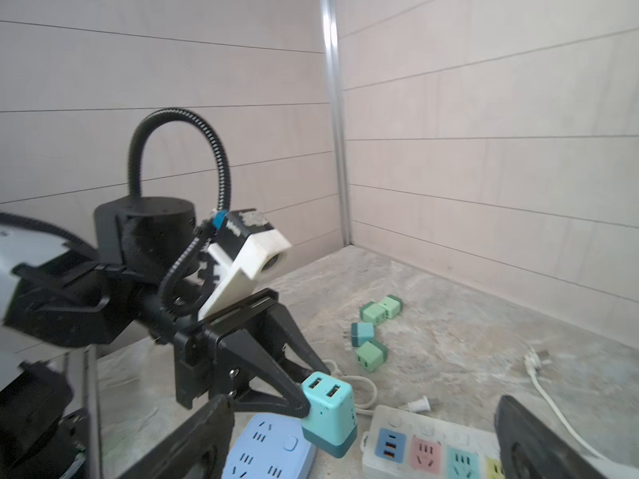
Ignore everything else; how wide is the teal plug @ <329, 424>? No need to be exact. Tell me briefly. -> Somewhere near 3 centimetres.
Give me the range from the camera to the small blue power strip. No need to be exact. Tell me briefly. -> The small blue power strip sits about 33 centimetres away.
